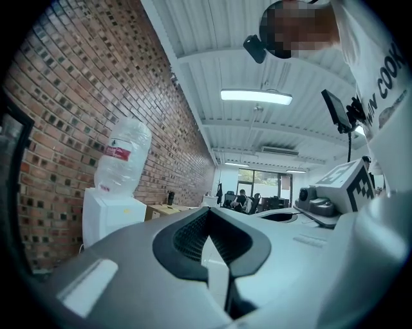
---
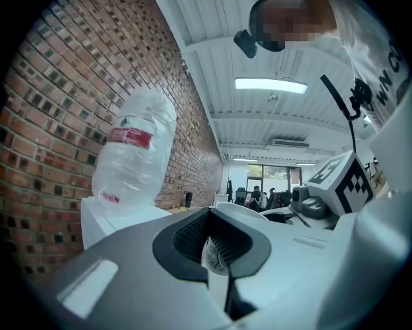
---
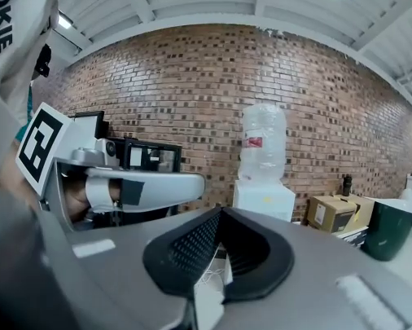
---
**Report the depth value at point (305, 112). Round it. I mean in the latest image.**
~0.8 meters

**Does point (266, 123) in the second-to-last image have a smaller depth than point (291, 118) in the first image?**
no

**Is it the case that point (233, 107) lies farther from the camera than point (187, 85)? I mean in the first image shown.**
yes

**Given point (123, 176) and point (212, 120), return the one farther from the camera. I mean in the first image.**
point (212, 120)

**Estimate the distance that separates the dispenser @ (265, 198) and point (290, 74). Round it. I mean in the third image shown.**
~1.1 meters

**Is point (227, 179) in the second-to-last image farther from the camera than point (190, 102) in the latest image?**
yes

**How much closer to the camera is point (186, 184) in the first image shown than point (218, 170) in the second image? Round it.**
1.7 meters

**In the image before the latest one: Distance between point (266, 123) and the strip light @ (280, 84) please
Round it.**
~1.6 meters

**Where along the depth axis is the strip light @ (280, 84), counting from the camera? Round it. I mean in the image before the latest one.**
~1.0 meters

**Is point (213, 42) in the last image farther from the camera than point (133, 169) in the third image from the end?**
yes

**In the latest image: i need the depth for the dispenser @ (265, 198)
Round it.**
~0.5 meters

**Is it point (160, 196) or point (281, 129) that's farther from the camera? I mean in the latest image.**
point (281, 129)

